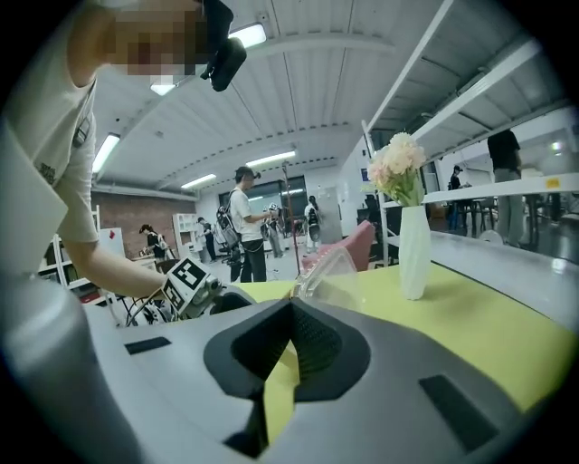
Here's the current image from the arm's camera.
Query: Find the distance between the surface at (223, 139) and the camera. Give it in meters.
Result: 2.39 metres.
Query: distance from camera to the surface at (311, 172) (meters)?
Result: 4.39 metres.
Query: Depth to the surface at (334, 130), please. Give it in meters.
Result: 2.53 metres.
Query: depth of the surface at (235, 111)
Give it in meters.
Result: 1.72 metres.
